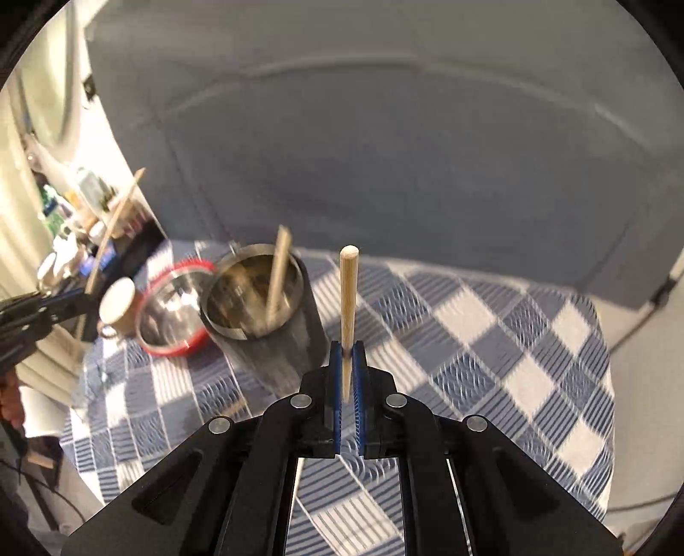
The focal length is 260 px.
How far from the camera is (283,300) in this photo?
0.264m

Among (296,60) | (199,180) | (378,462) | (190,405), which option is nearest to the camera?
(296,60)

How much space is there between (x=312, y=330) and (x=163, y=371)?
0.972ft

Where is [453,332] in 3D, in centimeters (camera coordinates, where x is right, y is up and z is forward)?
(16.1, -6.8, 34.9)

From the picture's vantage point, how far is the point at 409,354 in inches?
13.32

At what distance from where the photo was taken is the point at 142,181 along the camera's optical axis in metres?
0.420

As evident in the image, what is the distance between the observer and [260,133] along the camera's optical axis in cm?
29.6

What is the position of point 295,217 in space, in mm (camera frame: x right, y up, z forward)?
(-73, 107, 410)

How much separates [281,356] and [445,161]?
0.915ft

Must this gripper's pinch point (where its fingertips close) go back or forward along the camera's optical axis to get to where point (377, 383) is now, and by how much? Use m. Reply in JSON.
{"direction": "back", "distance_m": 0.042}

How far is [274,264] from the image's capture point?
9.93 inches

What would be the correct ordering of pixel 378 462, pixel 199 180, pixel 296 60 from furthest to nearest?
pixel 199 180 → pixel 378 462 → pixel 296 60

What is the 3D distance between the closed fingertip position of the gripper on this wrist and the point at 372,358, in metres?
0.223

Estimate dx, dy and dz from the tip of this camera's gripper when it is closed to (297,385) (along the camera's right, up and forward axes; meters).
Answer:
(-0.053, -0.085, 0.170)

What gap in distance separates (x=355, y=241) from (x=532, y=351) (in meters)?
0.332

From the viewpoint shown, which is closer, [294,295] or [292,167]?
[294,295]

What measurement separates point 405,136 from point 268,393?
0.360 meters

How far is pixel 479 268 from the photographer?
0.388m

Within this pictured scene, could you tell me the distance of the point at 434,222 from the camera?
0.346 meters

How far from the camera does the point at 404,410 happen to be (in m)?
0.069

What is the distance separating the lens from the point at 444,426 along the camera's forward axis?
65 mm

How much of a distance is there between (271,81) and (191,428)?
464mm

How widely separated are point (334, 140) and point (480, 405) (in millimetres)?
381

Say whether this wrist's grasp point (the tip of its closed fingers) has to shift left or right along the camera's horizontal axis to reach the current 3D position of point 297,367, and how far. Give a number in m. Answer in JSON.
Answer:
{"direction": "left", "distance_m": 0.046}

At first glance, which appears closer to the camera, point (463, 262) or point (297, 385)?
point (297, 385)

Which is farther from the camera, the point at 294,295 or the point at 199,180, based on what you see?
the point at 199,180

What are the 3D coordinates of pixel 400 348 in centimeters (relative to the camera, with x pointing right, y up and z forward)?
(8.1, -8.6, 34.4)
